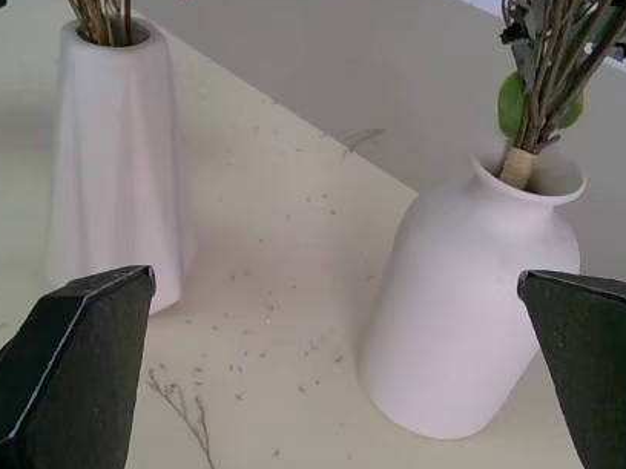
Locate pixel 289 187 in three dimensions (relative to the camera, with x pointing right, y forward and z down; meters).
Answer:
(-0.017, 0.431, -0.033)

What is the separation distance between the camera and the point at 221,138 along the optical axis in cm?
46.2

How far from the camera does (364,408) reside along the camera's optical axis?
0.304 metres

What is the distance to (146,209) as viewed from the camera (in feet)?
0.909

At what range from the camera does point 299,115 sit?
50.9 centimetres

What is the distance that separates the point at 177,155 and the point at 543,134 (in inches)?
6.27

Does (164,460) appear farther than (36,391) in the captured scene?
Yes

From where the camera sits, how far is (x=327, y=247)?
15.39 inches

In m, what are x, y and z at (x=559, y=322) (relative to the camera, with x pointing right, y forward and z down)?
(0.037, 0.094, 0.013)

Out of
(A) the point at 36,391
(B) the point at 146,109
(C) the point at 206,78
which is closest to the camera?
(A) the point at 36,391

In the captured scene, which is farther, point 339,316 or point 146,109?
point 339,316

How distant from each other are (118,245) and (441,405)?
0.166 m

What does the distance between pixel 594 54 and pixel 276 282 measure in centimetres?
20.7

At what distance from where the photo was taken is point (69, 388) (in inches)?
2.65

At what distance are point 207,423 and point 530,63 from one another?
8.08 inches

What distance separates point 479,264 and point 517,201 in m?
0.027

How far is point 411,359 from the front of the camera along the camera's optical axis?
0.889 ft

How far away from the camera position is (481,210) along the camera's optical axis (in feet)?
0.758

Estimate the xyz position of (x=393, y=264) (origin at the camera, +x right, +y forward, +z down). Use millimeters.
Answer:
(36, 273, 13)

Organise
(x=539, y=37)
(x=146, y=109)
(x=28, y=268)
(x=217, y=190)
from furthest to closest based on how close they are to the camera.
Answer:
(x=217, y=190), (x=28, y=268), (x=146, y=109), (x=539, y=37)

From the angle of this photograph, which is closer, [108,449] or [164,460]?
[108,449]

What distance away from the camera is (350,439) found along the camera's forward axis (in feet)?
0.951

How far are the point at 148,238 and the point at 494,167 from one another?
159 millimetres
